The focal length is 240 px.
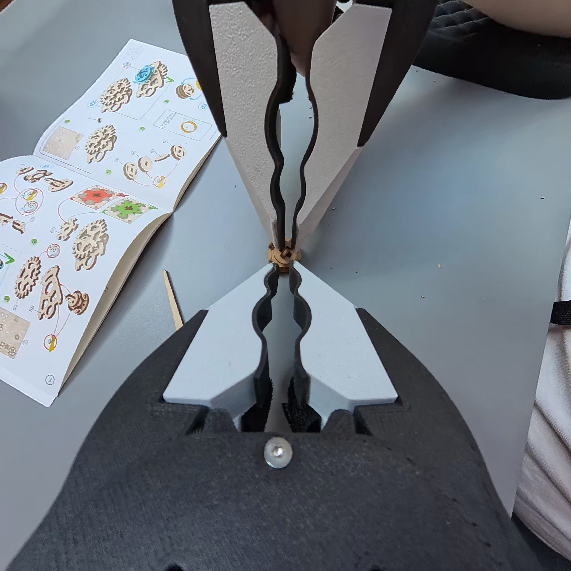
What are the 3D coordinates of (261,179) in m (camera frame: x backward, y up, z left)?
(-0.119, 0.052, 0.012)

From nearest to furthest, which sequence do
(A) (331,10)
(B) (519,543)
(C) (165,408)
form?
(B) (519,543) < (C) (165,408) < (A) (331,10)

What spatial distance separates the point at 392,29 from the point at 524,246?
17.1cm

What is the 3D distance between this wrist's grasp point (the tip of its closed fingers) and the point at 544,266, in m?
0.18

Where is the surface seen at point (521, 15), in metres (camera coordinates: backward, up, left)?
(-0.178, 0.201, -0.176)

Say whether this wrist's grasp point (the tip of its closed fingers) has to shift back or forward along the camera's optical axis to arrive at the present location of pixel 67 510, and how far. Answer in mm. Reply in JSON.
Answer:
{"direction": "back", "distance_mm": 107}

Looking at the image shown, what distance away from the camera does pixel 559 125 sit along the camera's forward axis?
0.645 feet

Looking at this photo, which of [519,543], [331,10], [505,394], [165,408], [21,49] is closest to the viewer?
[519,543]

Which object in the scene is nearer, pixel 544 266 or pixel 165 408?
pixel 165 408

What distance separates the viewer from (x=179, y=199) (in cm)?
18.9

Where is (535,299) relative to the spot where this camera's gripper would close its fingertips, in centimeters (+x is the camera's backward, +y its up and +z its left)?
(-0.8, -2.4, -16.8)

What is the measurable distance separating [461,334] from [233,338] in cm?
15.3

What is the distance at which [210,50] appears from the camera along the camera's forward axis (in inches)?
3.67

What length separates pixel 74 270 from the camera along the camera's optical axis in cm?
16.1

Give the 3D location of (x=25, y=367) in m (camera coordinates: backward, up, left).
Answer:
(-0.157, -0.054, 0.171)

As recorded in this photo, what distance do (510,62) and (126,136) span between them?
1.066ft

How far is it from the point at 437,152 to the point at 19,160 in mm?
341

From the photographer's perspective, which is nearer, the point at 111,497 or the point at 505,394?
the point at 111,497

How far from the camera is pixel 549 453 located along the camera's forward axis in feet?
0.54

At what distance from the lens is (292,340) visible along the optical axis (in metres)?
0.16

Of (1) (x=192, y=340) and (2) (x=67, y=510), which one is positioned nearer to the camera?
(2) (x=67, y=510)

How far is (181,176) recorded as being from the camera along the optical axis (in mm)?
191

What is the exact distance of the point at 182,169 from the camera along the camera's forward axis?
7.60 inches

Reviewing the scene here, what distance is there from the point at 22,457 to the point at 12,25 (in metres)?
0.41

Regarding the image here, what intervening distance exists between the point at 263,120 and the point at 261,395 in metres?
0.14

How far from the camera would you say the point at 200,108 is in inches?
8.43

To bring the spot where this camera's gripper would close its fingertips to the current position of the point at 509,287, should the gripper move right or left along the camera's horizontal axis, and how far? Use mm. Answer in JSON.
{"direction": "right", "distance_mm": 154}
